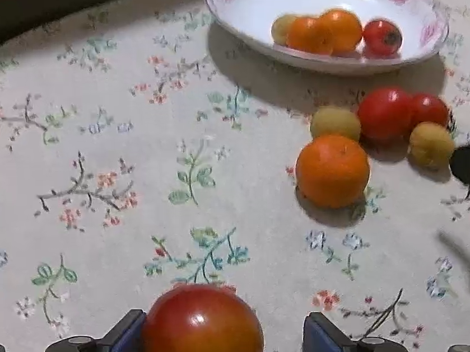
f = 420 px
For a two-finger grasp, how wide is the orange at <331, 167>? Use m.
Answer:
0.036
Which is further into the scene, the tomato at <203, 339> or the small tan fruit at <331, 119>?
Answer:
small tan fruit
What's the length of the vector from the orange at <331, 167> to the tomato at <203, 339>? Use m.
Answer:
0.102
